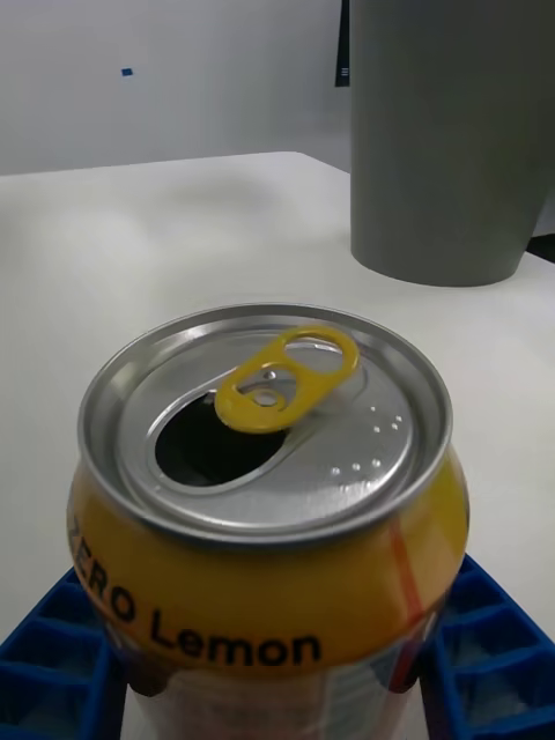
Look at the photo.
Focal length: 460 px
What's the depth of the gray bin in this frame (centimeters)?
30.7

